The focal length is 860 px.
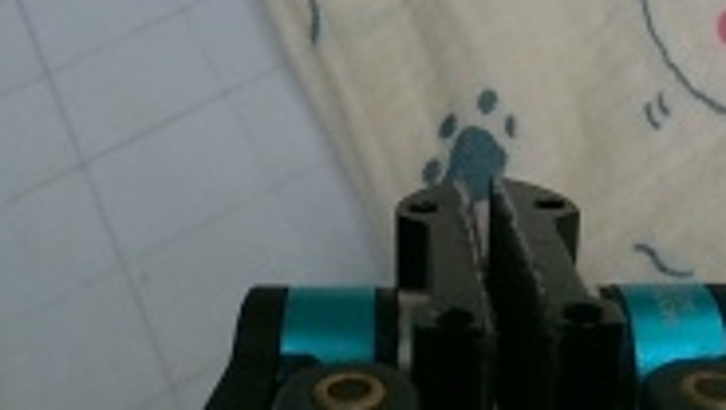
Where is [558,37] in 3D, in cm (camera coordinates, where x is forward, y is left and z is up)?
(13.2, -3.0, 2.6)

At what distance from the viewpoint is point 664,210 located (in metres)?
0.117

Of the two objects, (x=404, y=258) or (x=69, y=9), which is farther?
(x=69, y=9)

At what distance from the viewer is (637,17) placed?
5.20 inches

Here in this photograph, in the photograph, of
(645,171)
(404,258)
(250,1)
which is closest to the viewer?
(404,258)

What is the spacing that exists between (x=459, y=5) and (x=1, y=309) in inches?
3.27

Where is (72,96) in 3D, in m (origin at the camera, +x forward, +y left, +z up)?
(0.140, 0.046, 0.017)

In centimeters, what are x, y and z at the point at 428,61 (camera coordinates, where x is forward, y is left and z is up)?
(13.3, -1.0, 2.2)

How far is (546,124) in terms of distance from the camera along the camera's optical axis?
12.5 centimetres

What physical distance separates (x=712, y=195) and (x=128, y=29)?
0.095 m

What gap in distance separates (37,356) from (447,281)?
0.067 meters

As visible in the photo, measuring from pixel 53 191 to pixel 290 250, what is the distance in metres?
0.039

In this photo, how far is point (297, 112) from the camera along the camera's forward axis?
0.132 meters

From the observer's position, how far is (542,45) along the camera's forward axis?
0.132m

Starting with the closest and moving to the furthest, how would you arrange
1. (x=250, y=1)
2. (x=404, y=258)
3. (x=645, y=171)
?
(x=404, y=258)
(x=645, y=171)
(x=250, y=1)

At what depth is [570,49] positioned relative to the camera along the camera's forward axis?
0.430 ft

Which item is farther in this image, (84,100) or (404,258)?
(84,100)

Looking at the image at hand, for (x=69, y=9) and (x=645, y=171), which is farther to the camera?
(x=69, y=9)

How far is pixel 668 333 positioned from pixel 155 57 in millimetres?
96

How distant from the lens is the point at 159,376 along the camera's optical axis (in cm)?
11.7

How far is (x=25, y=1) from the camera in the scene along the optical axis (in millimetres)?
150

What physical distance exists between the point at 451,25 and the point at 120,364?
0.234 feet

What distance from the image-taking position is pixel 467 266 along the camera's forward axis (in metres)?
0.085
